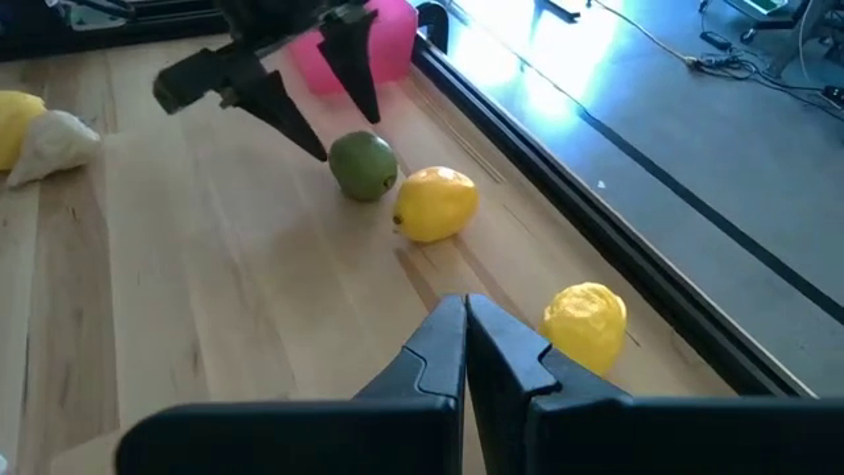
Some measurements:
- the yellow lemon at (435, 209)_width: 5.3 cm
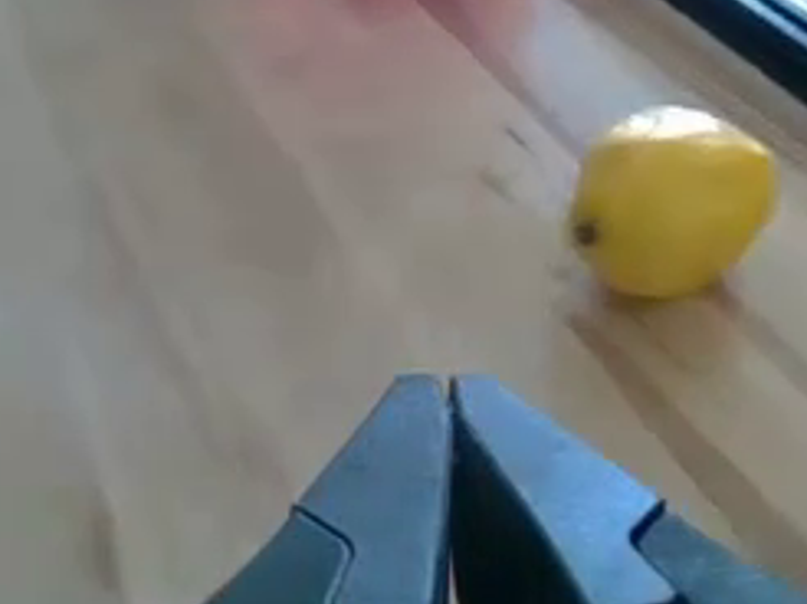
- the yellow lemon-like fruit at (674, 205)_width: 5.5 cm
